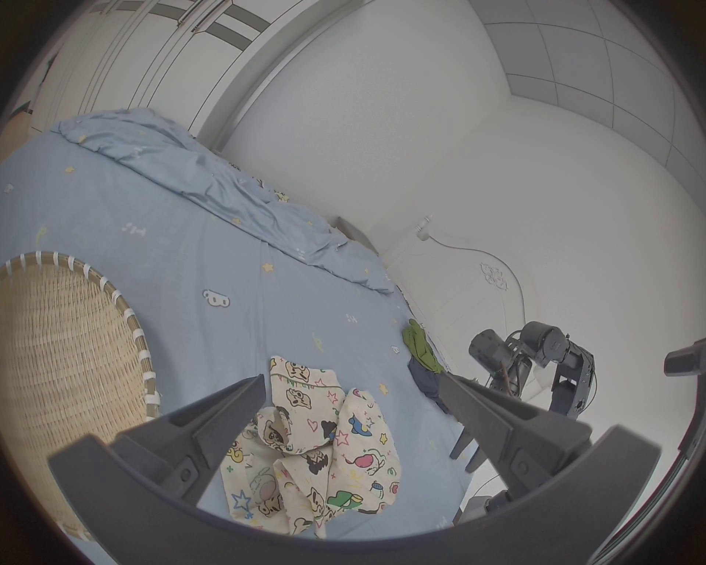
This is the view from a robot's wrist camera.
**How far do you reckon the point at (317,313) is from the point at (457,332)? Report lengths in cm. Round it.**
It comes to 93 cm.

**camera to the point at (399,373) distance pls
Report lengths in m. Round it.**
I'd say 0.60 m.

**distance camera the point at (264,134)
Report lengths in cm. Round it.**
Estimated at 109 cm.

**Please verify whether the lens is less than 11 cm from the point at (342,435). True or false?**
false

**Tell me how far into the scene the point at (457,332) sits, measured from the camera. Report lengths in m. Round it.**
About 1.05 m.

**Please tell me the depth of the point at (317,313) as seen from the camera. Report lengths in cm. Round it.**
Its depth is about 52 cm.

